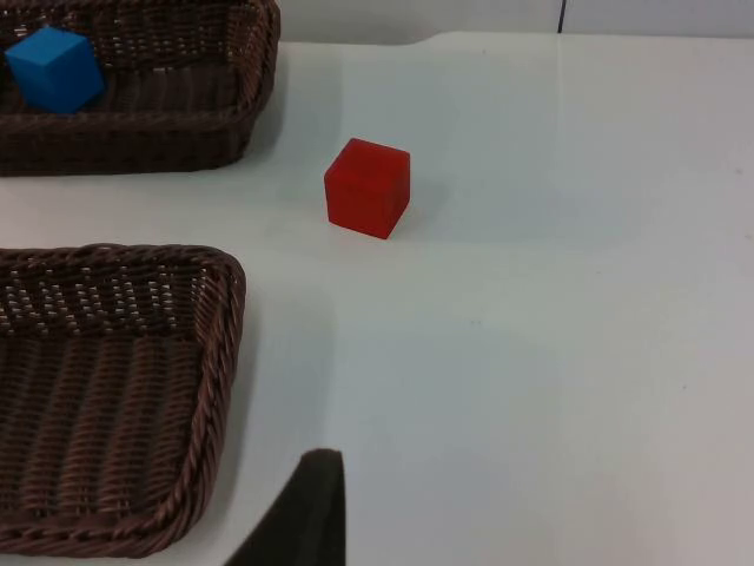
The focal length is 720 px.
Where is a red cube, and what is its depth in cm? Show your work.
Position in the image: (366, 188)
Edges: (354, 230), (379, 144)
Apparent size = √((379 − 354)² + (230 − 144)²) = 90 px
Real size ≈ 6.6 cm
Distance from the camera = focal length × real size ÷ apparent size = 720 × 6.6 ÷ 90 = 52.8 cm
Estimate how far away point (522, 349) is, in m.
0.47
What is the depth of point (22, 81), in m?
0.62
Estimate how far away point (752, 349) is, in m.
0.46
